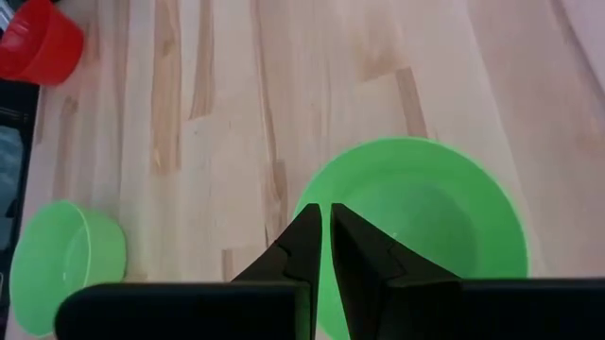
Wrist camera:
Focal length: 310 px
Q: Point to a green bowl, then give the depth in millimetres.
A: column 415, row 227, 211 mm
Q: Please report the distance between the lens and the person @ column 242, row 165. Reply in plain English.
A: I can't find the person in this picture.
